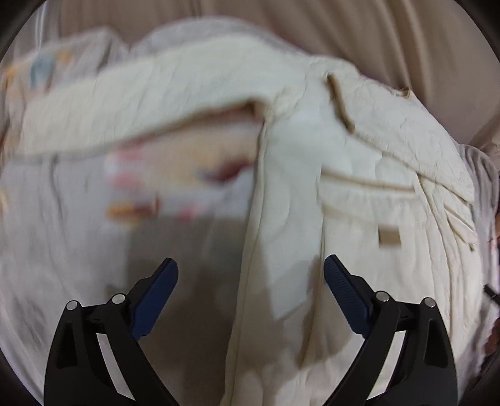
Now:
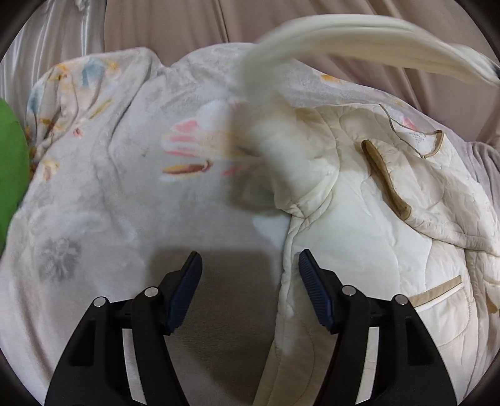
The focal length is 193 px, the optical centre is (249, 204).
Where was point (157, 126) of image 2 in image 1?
[103, 136]
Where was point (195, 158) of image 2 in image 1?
[141, 193]
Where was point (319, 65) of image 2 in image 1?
[308, 45]
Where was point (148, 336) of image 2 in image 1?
on the gripper
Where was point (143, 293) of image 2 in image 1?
on the gripper
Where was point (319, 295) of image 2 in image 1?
on the gripper
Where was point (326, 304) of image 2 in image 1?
on the gripper
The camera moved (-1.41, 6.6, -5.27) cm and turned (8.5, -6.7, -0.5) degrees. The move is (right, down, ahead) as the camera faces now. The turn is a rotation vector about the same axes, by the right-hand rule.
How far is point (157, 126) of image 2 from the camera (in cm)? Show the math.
Match in image 1: (103, 136)
Lens distortion: too large to triangulate
Depth ≈ 26.0 cm
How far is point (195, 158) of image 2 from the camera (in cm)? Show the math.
Match in image 1: (141, 193)
Lens distortion: too large to triangulate
Depth ≈ 21.3 cm
